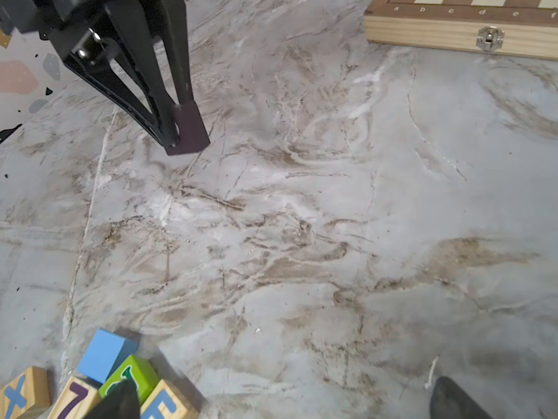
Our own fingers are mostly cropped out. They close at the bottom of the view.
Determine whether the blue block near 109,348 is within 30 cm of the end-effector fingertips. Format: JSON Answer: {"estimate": true}
